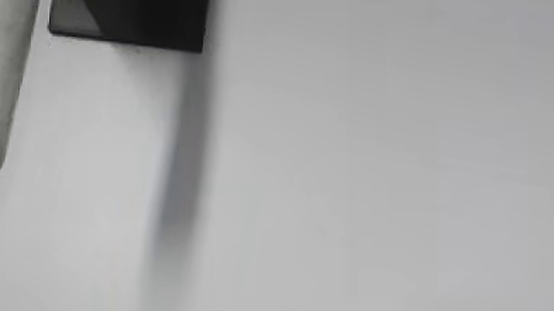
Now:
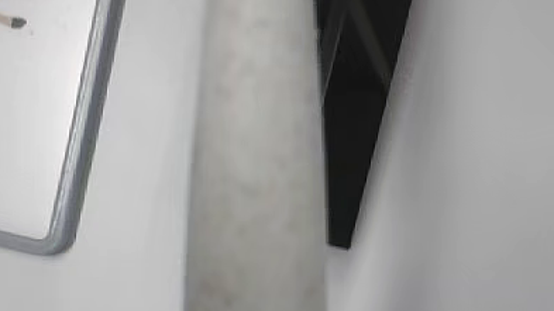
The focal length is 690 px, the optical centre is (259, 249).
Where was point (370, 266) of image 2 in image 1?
[226, 63]
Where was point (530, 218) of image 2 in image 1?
[371, 1]
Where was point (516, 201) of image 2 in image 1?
out of view
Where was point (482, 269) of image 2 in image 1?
[333, 53]
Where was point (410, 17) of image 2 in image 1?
out of view
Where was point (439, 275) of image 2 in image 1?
[293, 63]
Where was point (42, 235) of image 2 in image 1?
out of view
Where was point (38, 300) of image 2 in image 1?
out of view
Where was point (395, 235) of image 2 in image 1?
[247, 31]
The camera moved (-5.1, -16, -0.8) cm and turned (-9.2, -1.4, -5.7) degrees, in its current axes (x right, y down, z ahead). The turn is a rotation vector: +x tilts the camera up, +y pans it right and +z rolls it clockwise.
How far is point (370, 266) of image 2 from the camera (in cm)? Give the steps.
Same point in image 1: (226, 63)
Lens distortion: small
With the camera's turn undone = (226, 63) rotated by (9.2, 1.4, 5.7) degrees = (267, -64)
Shift in y = -64 - 266 = -330 px
Pixels from centre = -64 - 249 = -313 px
Depth = (focal length * move down - pixels from centre * move ahead) / shift = (690 * (-16) - (-313) * (-0.8)) / (-330) = (-11040 - 250.4) / (-330) = -11290.4 / (-330) = 34.2 cm
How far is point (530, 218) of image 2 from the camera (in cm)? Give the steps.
Same point in image 1: (371, 1)
Lens distortion: small
With the camera's turn undone = (371, 1) rotated by (9.2, 1.4, 5.7) degrees = (429, -120)
Shift in y = -120 - 218 = -338 px
Pixels from centre = -120 - 249 = -369 px
Depth = (focal length * move down - pixels from centre * move ahead) / shift = (690 * (-16) - (-369) * (-0.8)) / (-338) = (-11040 - 295.2) / (-338) = -11335.2 / (-338) = 33.5 cm
